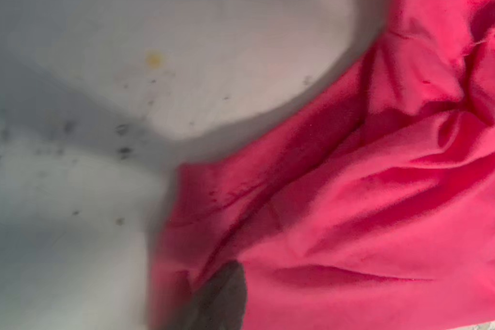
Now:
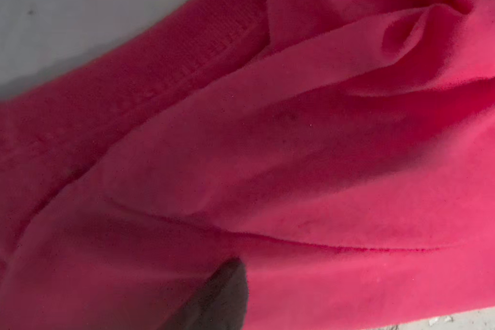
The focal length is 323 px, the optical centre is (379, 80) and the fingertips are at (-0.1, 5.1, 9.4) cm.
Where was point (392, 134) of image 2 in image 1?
[427, 195]
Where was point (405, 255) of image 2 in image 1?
[419, 283]
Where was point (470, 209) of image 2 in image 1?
[461, 250]
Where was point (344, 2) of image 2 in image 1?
[415, 106]
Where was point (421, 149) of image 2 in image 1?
[441, 206]
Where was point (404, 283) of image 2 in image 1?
[414, 305]
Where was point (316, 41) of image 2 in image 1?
[399, 132]
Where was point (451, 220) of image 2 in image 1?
[449, 257]
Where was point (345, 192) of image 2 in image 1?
[392, 236]
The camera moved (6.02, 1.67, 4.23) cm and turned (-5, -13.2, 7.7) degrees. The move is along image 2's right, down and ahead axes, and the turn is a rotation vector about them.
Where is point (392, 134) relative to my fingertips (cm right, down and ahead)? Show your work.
In image 1: (427, 195)
Lens distortion: small
Without the rotation = (427, 195) rotated by (5, 13.2, -7.7) degrees = (519, 158)
Disparity in x = 519 - 392 = 127 px
Pixels from centre = 519 - 379 = 140 px
Depth = (focal length · move right - pixels from centre · move ahead) / disparity = (323 · 6.02 - 140 · 4.23) / 127 = (1944.46 - 592.2) / 127 = 1352.26 / 127 = 10.6 cm
Right of the camera ≈ 0.4 cm
Down from the camera ≈ 1.6 cm
From the fingertips = (right, down, depth) - fingertips = (0.4, 1.6, 10.6) - (-0.1, 5.1, 9.4) = (0.5, -3.5, 1.2) cm
Would the fingertips close on that exact spot? no
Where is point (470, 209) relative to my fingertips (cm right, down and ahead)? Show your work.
In image 1: (461, 250)
Lens distortion: small
Without the rotation = (461, 250) rotated by (5, 13.2, -7.7) degrees = (564, 212)
Disparity in x = 564 - 470 = 94 px
Pixels from centre = 564 - 379 = 185 px
Depth = (focal length · move right - pixels from centre · move ahead) / disparity = (323 · 6.02 - 185 · 4.23) / 94 = (1944.46 - 782.55) / 94 = 1161.91 / 94 = 12.4 cm
Right of the camera ≈ 3.5 cm
Down from the camera ≈ 4.6 cm
From the fingertips = (right, down, depth) - fingertips = (3.5, 4.6, 12.4) - (-0.1, 5.1, 9.4) = (3.6, -0.5, 3.0) cm
Would the fingertips close on that exact spot? no
